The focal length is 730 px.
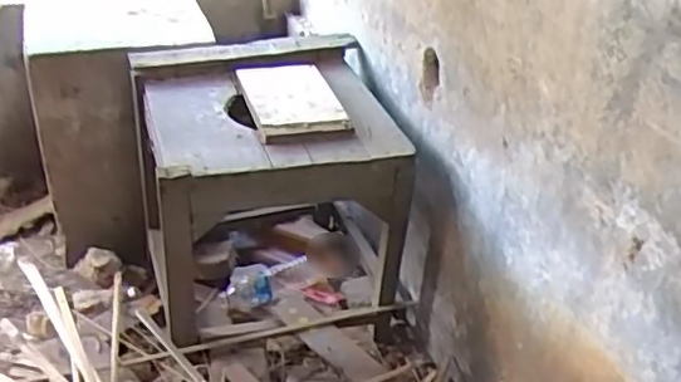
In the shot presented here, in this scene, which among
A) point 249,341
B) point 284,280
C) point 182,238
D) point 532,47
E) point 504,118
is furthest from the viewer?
point 284,280

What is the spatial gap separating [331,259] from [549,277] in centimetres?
62.7

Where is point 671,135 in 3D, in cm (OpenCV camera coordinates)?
(33.5, -5.7, 73.9)

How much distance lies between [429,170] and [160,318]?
21.96 inches

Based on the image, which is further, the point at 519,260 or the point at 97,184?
the point at 97,184

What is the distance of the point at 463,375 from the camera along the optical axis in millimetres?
1248

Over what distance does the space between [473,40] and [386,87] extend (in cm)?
26.3

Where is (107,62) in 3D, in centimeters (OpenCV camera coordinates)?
(-42.8, -23.6, 134.0)

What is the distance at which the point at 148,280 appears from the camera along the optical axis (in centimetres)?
148.1

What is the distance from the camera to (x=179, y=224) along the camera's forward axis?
1152 mm

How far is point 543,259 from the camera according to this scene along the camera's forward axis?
974mm

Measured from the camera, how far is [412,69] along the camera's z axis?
4.171 feet

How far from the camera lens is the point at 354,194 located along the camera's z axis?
115.9 centimetres

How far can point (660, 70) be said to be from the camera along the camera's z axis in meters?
0.74

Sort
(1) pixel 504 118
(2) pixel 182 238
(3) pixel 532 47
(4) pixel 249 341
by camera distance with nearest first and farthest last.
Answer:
(3) pixel 532 47 < (1) pixel 504 118 < (2) pixel 182 238 < (4) pixel 249 341

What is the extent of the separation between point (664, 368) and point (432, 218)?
516mm

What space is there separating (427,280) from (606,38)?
0.60 metres

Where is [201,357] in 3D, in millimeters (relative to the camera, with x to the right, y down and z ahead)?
(-239, 287, 1258)

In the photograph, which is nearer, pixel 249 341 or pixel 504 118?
pixel 504 118

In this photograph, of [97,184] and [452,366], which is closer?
[452,366]

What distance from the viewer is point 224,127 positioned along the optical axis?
1.22m

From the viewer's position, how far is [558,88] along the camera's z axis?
2.939ft

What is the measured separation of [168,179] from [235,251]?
48.6 centimetres
